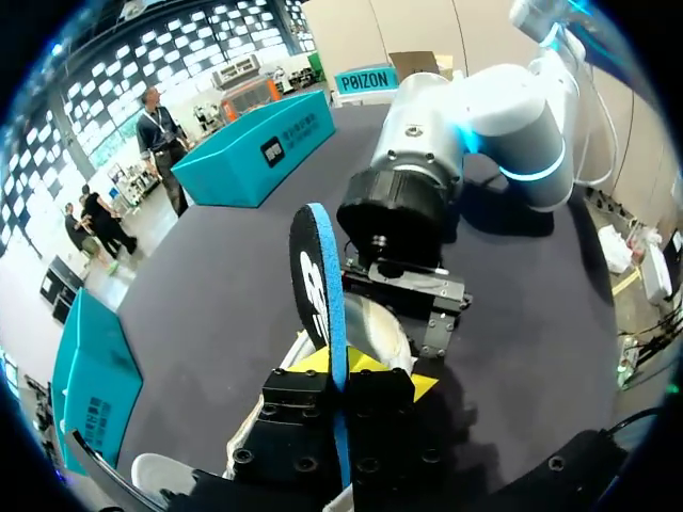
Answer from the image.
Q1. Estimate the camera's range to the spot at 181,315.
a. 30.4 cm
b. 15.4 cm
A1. a

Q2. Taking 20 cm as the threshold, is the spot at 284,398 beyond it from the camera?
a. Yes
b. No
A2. b

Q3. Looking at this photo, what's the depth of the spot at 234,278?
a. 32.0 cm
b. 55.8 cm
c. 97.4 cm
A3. a

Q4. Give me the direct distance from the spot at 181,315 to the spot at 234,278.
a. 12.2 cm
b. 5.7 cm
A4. a

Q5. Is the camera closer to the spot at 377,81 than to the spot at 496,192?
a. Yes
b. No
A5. b

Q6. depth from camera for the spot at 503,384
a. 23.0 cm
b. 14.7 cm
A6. b

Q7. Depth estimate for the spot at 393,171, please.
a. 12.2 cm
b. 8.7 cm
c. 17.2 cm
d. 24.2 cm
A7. a

